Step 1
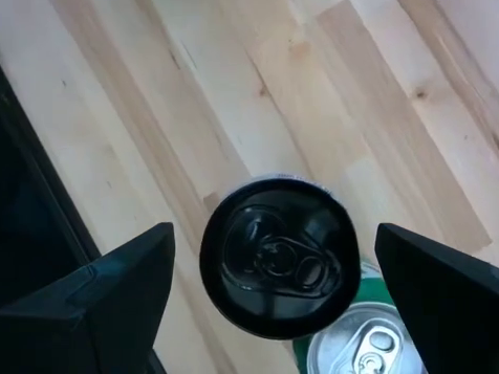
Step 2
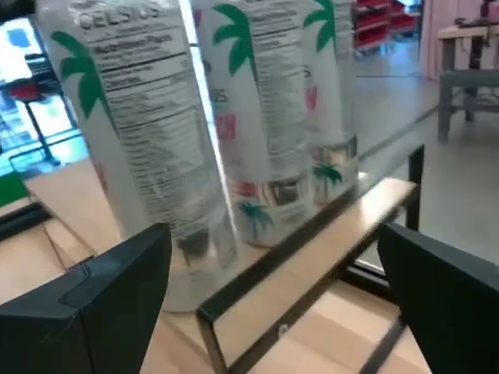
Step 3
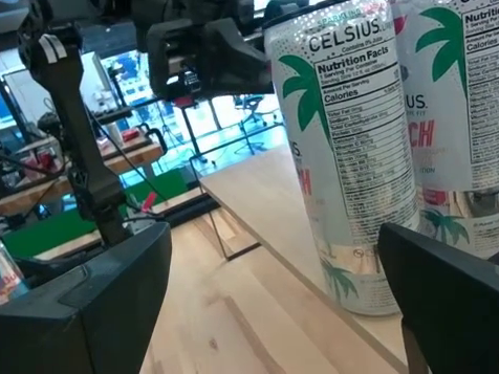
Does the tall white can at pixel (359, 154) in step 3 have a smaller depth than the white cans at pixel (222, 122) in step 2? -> yes
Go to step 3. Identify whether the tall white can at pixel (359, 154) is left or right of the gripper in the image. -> right
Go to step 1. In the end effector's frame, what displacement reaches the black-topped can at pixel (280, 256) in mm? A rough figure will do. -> left by 1 mm; down by 11 mm; forward by 9 mm
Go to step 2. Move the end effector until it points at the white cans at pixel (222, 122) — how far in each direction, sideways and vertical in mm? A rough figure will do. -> left by 27 mm; up by 22 mm
